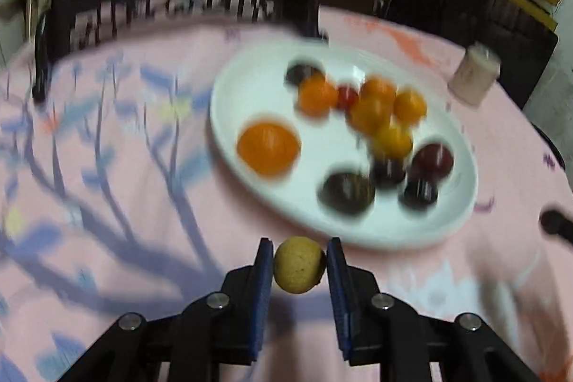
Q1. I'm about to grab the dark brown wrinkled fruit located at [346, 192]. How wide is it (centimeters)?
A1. 3.7

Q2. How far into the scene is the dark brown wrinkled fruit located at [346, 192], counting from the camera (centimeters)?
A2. 19.7

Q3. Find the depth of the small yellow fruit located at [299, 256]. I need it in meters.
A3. 0.117

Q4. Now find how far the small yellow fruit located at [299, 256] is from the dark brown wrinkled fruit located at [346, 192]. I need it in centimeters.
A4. 8.9

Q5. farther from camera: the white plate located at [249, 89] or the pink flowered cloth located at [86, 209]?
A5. white plate

